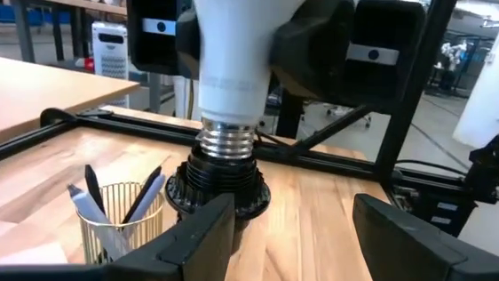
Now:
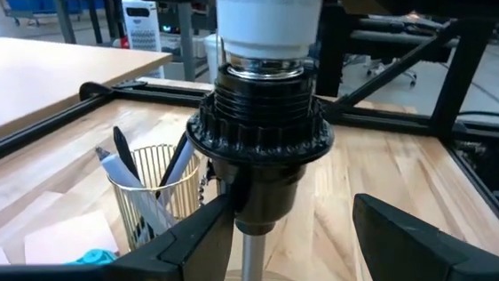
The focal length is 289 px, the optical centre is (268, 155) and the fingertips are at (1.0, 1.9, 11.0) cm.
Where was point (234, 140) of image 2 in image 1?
[195, 201]
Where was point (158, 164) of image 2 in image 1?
[124, 200]
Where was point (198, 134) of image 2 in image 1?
[172, 193]
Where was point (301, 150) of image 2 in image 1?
[250, 209]
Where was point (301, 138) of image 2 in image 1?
[249, 200]
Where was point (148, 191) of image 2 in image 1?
[114, 227]
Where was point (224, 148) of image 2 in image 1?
[187, 205]
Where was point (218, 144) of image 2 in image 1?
[184, 202]
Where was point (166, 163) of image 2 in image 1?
[132, 200]
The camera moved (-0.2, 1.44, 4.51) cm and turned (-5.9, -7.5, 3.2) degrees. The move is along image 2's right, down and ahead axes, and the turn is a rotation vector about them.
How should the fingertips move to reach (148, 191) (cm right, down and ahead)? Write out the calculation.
In image 1: (114, 227)
Lens distortion: small
Corrected for the turn = (114, 227) rotated by (5.9, 7.5, -3.2) degrees = (165, 200)
Parallax in x = 165 − 148 = 17 px
Pixels from centre = 165 − 268 = -103 px
Depth = (focal length × move right − pixels from centre × move ahead) / parallax = (289 × (-0.2) − (-103) × 4.51) / 17 = (-57.8 − (-464.53)) / 17 = 406.73 / 17 = 23.9 cm
Right of the camera = (x − centre x) × depth / focal length = (148 − 268) × 23.9 / 289 = -9.9 cm
Down from the camera = (y − centre y) × depth / focal length = (191 − 155) × 23.9 / 289 = 3.0 cm
From the fingertips = (right, down, depth) − fingertips = (-9.9, 3.0, 23.9) − (1.0, 1.9, 11.0) = (-10.9, 1.1, 12.9) cm
Would the fingertips close on that exact spot? no
